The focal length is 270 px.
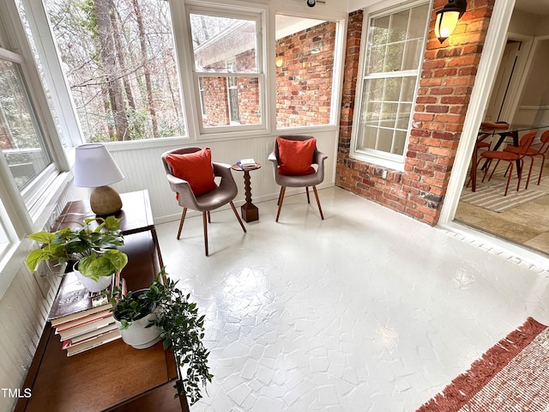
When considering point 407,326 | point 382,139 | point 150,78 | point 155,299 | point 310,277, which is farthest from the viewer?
point 382,139

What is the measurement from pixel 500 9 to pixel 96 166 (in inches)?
115

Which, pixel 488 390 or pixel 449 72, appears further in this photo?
pixel 449 72

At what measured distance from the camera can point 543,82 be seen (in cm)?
516

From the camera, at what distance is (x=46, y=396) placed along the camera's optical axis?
2.45ft

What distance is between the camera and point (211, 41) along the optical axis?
8.50 feet

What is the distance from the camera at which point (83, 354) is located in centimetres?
87

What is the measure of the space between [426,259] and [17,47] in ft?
9.91

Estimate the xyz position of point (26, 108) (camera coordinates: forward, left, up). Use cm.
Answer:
(150, 140, 55)

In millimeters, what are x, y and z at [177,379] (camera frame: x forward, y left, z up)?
(801, 289, -521)

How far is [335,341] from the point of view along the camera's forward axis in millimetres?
1474

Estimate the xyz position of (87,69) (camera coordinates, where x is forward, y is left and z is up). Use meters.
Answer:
(2.22, 1.55, 1.13)

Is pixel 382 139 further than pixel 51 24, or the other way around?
pixel 382 139

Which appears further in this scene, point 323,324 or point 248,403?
point 323,324

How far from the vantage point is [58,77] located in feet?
6.89

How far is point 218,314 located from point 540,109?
23.2 ft

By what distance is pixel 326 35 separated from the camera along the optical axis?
3.30m

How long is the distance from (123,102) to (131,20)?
26.7 inches

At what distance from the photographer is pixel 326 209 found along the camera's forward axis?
310 centimetres

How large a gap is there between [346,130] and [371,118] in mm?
329

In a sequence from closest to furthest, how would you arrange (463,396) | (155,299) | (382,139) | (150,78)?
(155,299) < (463,396) < (150,78) < (382,139)

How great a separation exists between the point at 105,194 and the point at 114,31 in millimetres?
1576

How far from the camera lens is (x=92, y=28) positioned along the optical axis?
2.16 metres
